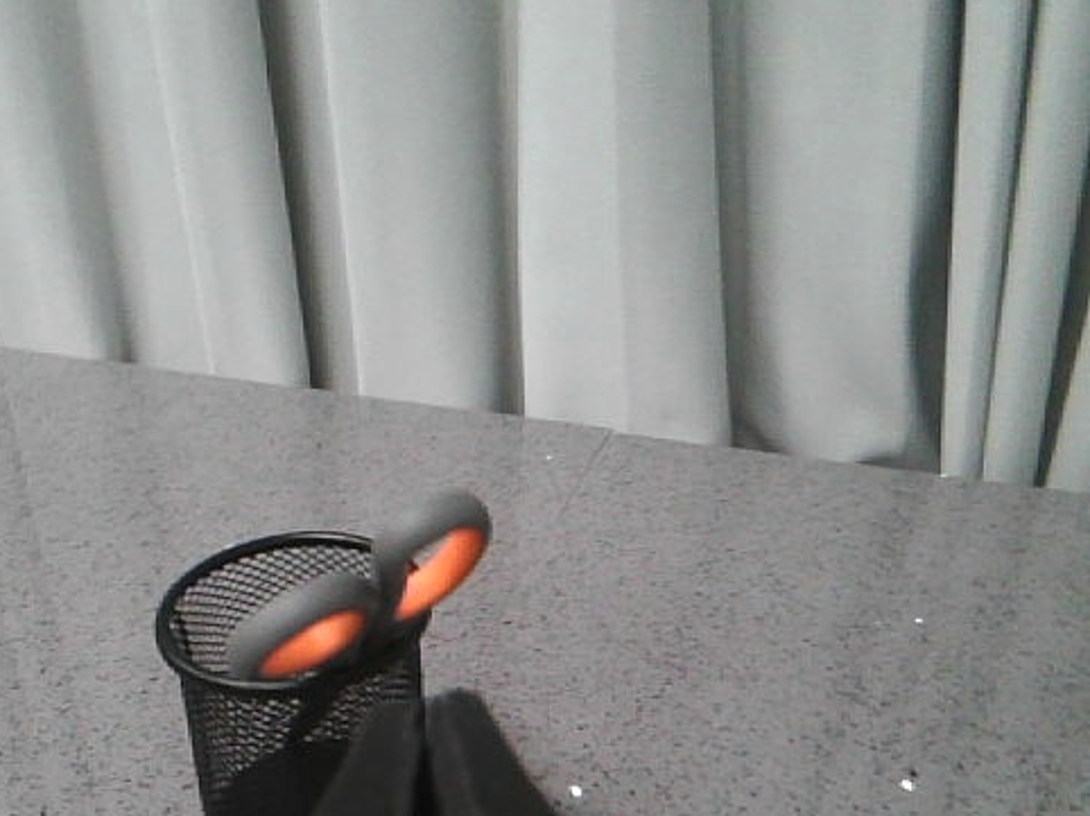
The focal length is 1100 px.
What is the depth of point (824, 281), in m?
0.624
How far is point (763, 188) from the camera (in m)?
0.615
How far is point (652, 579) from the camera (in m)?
0.533
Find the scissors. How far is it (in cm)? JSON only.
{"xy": [333, 618], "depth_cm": 29.8}
